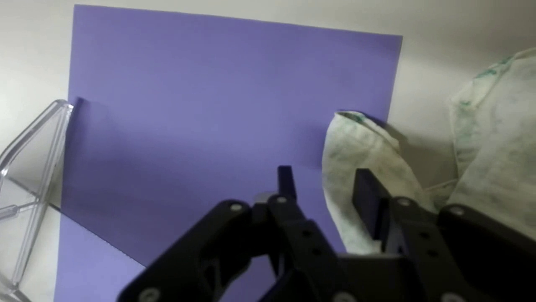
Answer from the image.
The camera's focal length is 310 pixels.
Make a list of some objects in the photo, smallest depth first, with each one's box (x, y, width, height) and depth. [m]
purple paper sheet: [62, 5, 340, 260], 0.245 m
clear plastic container: [0, 100, 73, 197], 0.276 m

